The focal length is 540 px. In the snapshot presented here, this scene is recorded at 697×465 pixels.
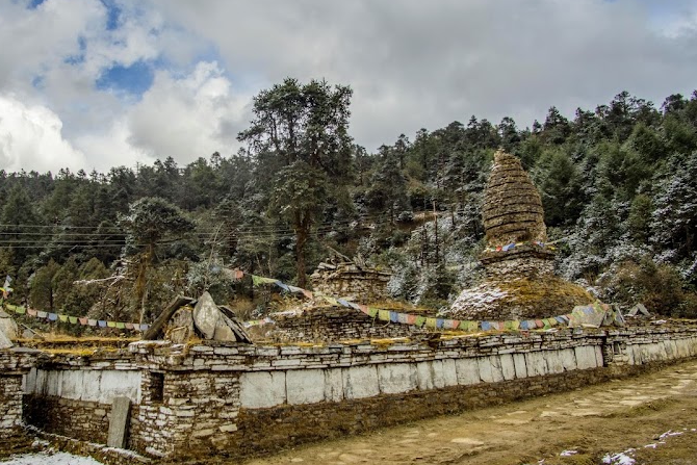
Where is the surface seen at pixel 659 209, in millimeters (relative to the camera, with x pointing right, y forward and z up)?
(18531, 35096, 1317)

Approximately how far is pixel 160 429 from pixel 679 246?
3476cm

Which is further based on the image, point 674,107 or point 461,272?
point 674,107

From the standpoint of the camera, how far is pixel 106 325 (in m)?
18.3

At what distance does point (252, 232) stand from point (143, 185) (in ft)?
120

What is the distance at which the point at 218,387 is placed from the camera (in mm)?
6704

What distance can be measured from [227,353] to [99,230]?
173 ft

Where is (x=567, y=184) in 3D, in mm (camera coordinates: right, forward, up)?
(18572, 49223, 4034)

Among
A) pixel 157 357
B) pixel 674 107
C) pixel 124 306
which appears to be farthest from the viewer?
pixel 674 107

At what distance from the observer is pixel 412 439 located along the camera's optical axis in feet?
25.7

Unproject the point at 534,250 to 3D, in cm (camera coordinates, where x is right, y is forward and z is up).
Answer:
(619, 1917, -62)

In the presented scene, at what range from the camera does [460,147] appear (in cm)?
7306

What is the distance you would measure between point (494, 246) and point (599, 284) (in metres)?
15.9

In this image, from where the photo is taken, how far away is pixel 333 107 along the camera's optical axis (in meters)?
33.1

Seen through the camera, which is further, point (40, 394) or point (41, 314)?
point (41, 314)

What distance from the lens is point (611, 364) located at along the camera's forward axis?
44.6 ft

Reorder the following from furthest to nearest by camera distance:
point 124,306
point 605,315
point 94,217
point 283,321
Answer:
point 94,217
point 124,306
point 283,321
point 605,315

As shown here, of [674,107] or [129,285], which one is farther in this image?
[674,107]

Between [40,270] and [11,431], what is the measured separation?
4480 centimetres

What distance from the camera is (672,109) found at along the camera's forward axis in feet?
253

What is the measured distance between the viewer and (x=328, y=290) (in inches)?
715

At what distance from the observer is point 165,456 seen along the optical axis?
635 centimetres

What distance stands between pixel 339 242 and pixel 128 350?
49275 mm
